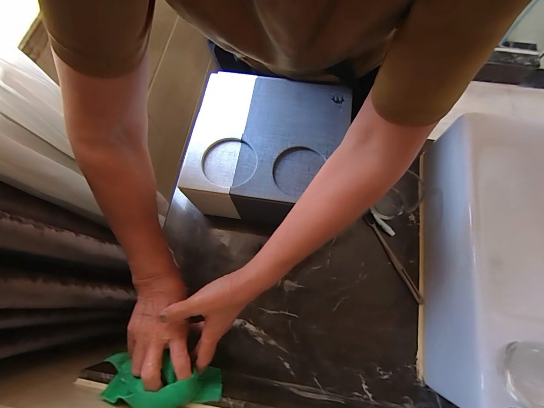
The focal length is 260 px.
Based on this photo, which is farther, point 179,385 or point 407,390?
point 407,390

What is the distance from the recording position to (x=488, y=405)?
12.09 inches

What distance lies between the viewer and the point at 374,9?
21.9cm

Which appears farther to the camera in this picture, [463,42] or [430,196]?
[430,196]

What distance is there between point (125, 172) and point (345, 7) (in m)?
0.30

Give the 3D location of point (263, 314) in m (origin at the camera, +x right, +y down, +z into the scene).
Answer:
(-0.015, 0.195, 0.467)

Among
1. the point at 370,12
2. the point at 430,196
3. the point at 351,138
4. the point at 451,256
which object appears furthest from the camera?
the point at 430,196

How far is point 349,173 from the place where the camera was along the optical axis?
0.29 meters

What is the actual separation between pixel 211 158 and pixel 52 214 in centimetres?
29.6

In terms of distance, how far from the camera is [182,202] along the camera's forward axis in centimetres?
52.7

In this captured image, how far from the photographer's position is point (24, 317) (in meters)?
0.34

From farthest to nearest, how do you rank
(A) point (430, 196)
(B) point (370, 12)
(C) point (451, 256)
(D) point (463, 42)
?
(A) point (430, 196) > (C) point (451, 256) > (B) point (370, 12) > (D) point (463, 42)

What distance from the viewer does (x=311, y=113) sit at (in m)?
0.45

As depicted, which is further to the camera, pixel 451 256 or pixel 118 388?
pixel 451 256

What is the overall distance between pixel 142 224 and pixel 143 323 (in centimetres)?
13.2

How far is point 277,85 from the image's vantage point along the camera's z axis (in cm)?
46.8

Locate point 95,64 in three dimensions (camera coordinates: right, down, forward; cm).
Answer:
(-16.8, -13.2, 25.3)

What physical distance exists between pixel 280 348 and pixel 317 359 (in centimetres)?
6.3

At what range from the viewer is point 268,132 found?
0.43 m

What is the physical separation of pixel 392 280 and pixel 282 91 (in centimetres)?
39.1

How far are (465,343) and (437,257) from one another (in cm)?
13.8

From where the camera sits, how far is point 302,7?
222 mm

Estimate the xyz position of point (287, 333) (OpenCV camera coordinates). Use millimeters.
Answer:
(26, 223, 454)
